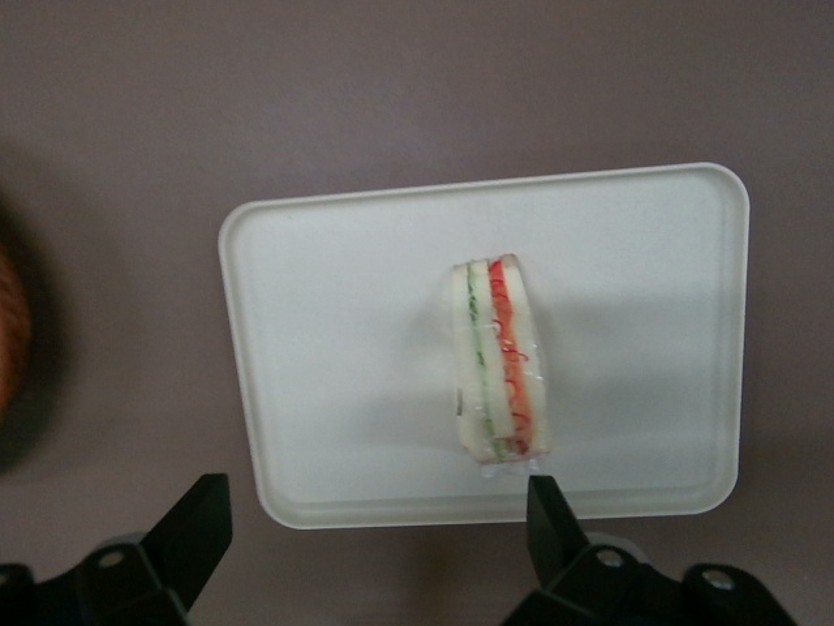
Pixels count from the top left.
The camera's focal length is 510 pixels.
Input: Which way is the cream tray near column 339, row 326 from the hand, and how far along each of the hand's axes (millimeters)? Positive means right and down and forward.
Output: (-49, -9, +232)
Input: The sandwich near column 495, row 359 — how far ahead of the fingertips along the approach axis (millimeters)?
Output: 160
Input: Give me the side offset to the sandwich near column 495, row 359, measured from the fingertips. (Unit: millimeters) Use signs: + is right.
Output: +61
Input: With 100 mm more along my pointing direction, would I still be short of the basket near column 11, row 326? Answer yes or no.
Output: Yes
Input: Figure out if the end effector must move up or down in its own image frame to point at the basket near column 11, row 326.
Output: up
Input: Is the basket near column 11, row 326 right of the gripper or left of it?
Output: left
